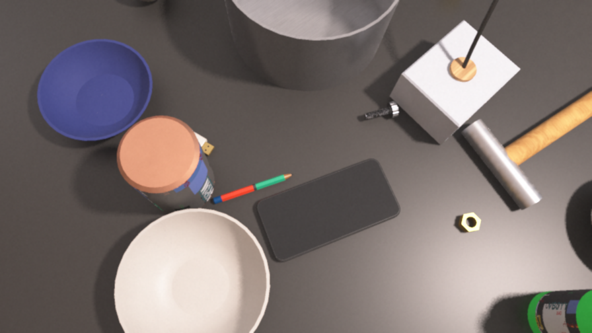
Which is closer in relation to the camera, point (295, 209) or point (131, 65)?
point (295, 209)

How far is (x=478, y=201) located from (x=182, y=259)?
338 millimetres

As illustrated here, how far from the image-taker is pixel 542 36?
0.584 m

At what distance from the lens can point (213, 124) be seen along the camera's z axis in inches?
20.84

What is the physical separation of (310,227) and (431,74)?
0.215 metres

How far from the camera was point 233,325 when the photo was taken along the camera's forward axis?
44.7cm

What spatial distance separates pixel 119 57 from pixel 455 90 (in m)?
0.388

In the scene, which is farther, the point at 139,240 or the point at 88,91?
the point at 88,91

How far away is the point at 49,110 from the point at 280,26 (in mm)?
289

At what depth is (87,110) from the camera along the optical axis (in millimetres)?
524

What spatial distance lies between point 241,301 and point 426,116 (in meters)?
0.289

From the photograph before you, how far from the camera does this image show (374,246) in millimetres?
495

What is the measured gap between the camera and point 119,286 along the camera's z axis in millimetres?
427

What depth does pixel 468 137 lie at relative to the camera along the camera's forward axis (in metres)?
0.521

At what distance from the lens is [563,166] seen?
20.94 inches

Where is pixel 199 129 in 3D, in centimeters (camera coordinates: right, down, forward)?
(-11.3, -4.4, 52.7)

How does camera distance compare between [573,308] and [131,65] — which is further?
[131,65]

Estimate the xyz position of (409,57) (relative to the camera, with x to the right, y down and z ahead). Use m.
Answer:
(0.143, -0.138, 0.567)

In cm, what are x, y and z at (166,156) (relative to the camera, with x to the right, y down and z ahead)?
(-11.6, -0.9, 40.1)

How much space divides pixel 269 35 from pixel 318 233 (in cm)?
21.4

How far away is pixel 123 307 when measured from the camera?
42.4 centimetres
